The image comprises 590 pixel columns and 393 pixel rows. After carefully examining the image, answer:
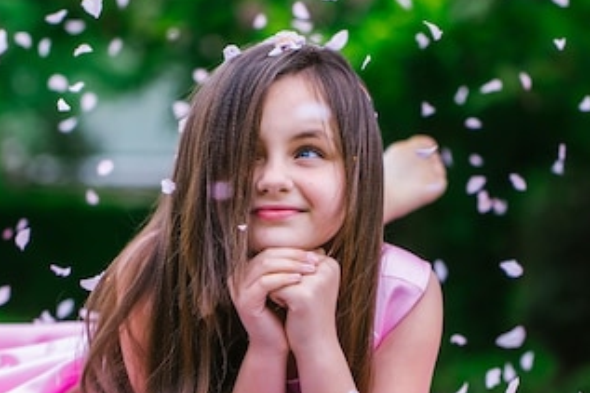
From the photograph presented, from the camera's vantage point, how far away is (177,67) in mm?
14814

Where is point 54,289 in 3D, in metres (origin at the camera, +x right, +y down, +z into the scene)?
(-1.98, 0.76, 12.61)

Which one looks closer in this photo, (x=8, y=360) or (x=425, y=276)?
(x=425, y=276)

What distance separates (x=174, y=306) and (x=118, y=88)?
12627 millimetres

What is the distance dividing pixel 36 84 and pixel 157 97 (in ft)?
39.8

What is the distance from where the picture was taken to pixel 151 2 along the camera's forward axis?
8893 millimetres

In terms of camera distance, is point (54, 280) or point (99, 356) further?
point (54, 280)

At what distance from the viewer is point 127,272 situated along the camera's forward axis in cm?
325

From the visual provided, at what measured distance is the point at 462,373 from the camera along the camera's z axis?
26.0ft

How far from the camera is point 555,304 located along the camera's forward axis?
8.60 metres

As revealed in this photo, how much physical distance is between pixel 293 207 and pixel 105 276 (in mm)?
535

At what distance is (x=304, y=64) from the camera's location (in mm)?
3110

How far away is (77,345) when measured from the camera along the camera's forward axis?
12.0ft

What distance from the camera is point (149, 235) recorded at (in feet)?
10.8

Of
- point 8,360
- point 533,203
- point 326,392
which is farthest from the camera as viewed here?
point 533,203

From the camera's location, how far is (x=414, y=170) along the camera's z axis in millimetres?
4482

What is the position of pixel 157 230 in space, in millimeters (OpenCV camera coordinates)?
(-295, 72, 3282)

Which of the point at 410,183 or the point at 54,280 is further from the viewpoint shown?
the point at 54,280

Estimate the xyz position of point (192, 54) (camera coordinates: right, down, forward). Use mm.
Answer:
(-733, -1012, 10903)

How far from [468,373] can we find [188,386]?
202 inches

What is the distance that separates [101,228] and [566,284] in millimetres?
6063

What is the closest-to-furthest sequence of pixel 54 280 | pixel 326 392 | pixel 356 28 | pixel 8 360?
pixel 326 392, pixel 8 360, pixel 356 28, pixel 54 280

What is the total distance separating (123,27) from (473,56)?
2.25 metres
